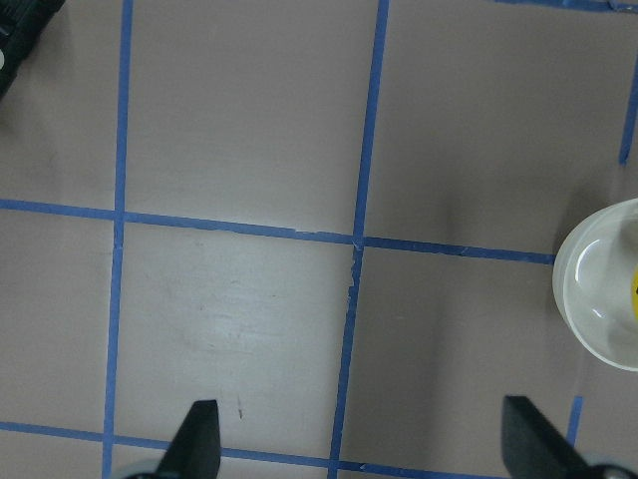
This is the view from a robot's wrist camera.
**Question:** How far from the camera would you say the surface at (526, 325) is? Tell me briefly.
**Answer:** It's about 463 millimetres away.

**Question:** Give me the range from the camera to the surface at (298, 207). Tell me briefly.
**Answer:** 454 millimetres from the camera.

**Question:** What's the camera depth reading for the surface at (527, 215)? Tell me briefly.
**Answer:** Maybe 449 millimetres.

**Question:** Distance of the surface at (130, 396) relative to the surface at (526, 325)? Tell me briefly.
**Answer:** Somewhere around 414 millimetres.

